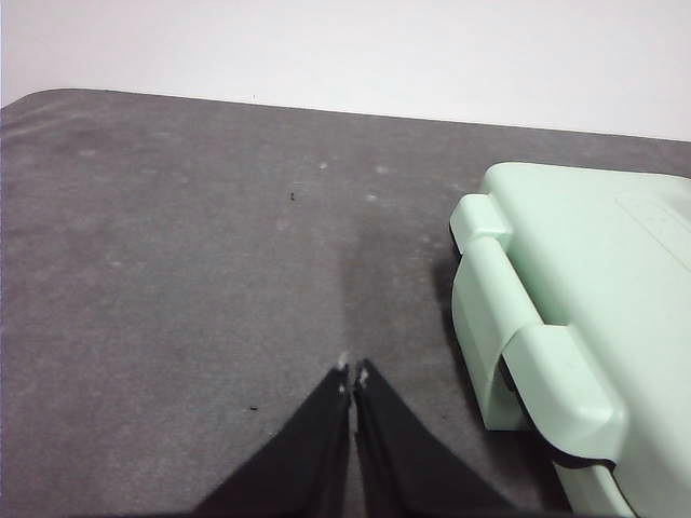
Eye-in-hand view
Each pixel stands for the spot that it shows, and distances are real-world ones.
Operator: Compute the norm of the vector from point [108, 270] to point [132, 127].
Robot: Around 28.2cm.
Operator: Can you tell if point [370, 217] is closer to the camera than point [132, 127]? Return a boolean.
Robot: True
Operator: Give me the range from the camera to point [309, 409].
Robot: Around 9.4cm.
